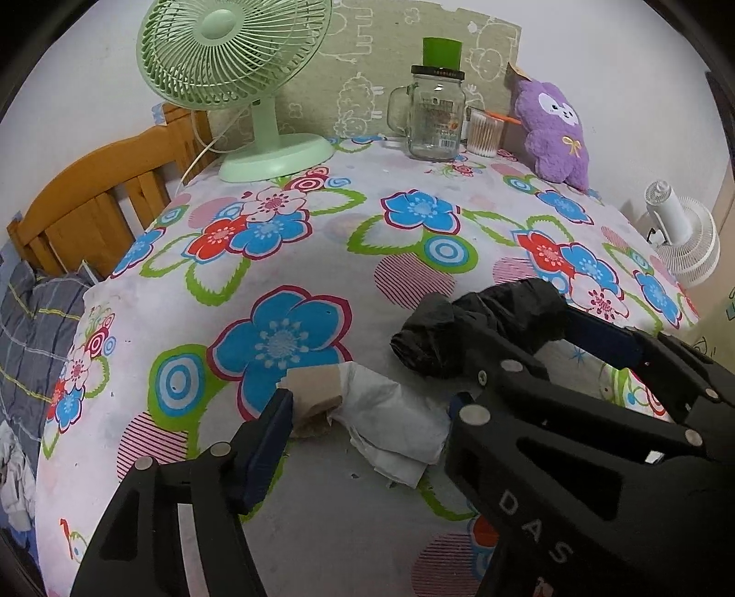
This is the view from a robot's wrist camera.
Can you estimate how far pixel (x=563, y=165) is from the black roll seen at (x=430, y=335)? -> 0.423 m
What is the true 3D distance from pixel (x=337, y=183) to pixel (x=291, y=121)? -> 0.249 m
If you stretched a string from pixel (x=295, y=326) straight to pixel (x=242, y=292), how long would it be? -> 0.052 m
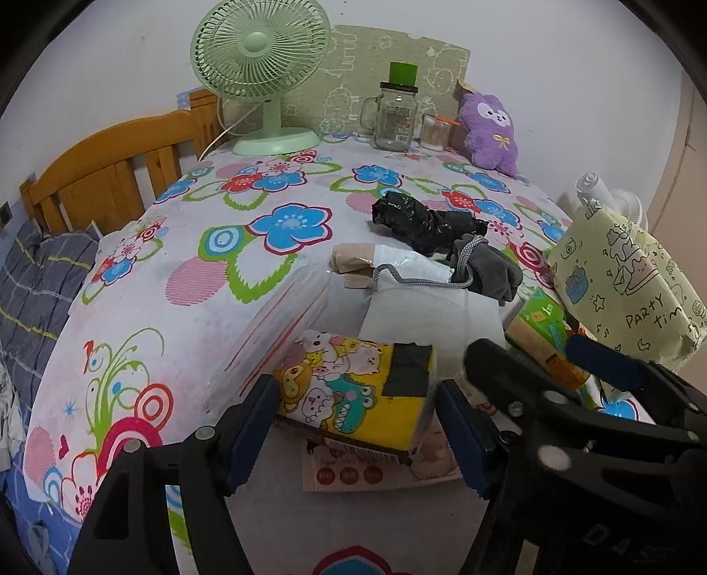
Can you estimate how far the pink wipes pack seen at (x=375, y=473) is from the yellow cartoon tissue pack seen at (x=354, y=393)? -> 0.041 m
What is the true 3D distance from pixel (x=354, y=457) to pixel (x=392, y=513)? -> 0.035 m
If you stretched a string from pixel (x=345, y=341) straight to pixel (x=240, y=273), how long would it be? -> 0.120 m
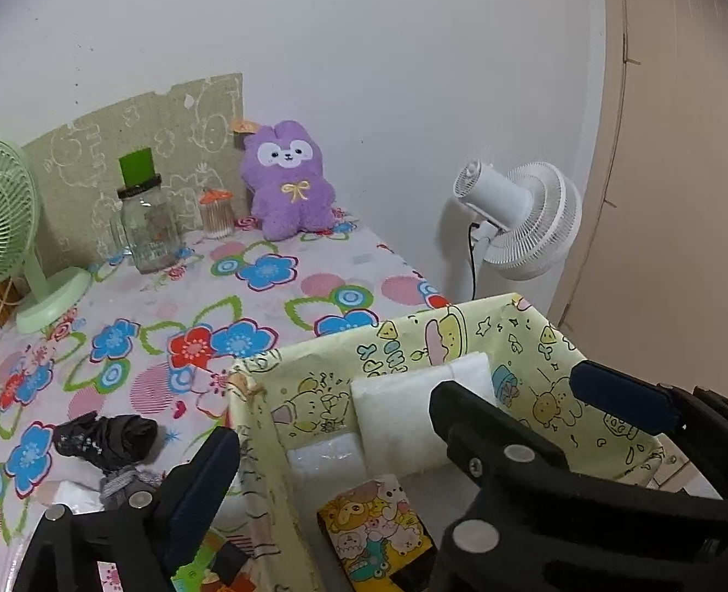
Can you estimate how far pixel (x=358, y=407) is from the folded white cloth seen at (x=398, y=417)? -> 0.024 m
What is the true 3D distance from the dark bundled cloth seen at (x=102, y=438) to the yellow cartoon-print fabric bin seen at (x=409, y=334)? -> 0.246 m
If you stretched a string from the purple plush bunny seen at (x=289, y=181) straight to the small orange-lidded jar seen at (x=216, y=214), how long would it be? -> 0.135 m
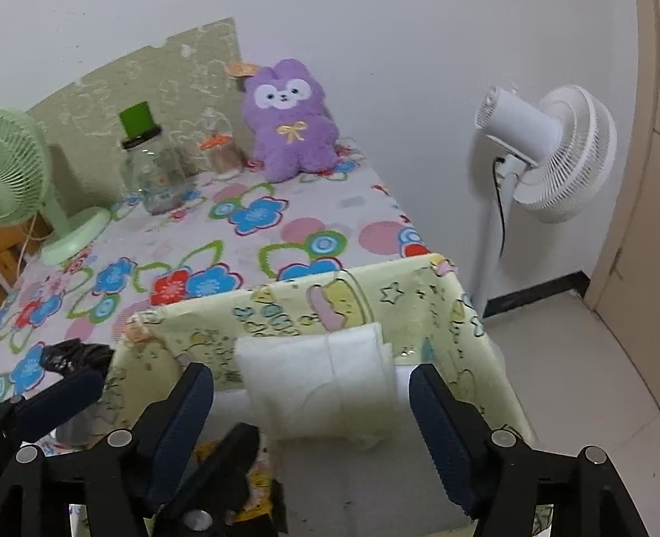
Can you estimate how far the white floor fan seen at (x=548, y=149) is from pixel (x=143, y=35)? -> 0.755 m
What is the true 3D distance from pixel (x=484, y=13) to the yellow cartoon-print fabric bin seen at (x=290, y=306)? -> 0.717 m
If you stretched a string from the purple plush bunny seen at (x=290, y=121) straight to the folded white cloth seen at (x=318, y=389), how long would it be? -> 0.427 m
